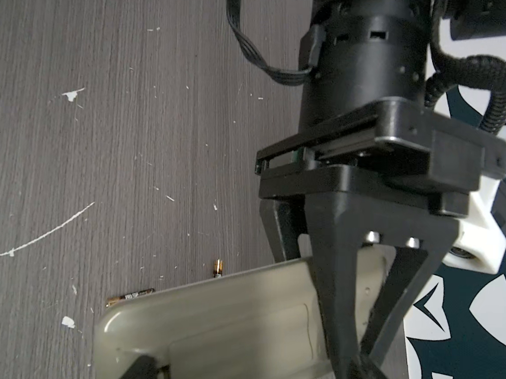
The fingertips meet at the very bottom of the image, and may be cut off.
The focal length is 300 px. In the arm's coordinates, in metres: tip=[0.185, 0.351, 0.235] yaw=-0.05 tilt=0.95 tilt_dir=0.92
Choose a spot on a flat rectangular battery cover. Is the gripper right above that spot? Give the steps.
Flat rectangular battery cover: at (240, 354)
Where the gripper would land: (224, 361)
Gap right in the picture ≈ 0.006 m
Gap up in the picture ≈ 0.002 m
Picture right, in the arm's axes = (cos(yaw), sin(yaw)) = (cos(-0.05), sin(-0.05)) = (0.999, -0.050)
Picture up, in the arm's axes = (-sin(yaw), cos(yaw)) = (0.050, 0.999)
Move = gap right * picture right + gap up * picture up = 0.006 * (0.999, -0.050) + 0.002 * (0.050, 0.999) = (0.006, 0.002) m
New position = tip + move = (0.185, 0.351) + (0.006, 0.002) = (0.191, 0.353) m
Distance to move = sqrt(0.006^2 + 0.002^2) = 0.006 m
Lined up (within 0.02 m)? 0.006 < 0.02, so yes
